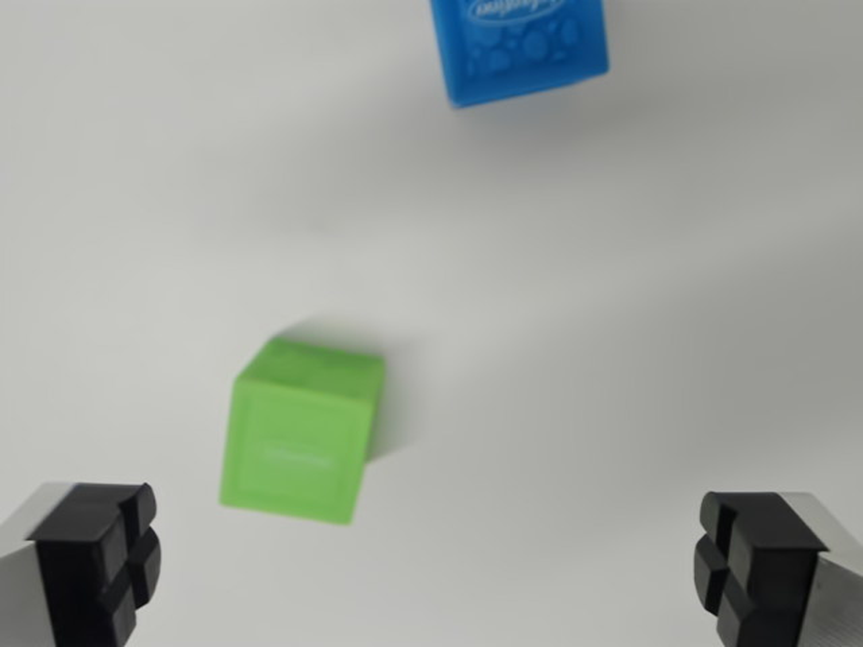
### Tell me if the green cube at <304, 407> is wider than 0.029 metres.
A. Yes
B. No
A

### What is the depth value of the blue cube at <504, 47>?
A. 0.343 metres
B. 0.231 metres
B

